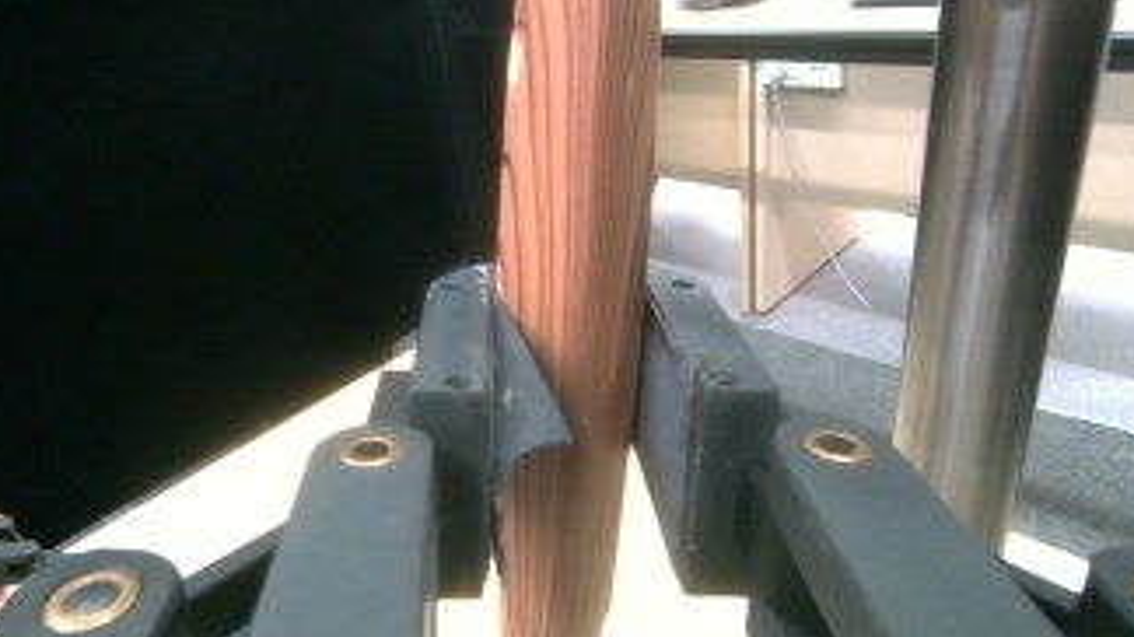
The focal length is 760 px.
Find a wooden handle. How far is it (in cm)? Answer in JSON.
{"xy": [582, 47], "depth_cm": 8.3}
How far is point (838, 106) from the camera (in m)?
1.65
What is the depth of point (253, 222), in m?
1.42
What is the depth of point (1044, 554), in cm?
42.5
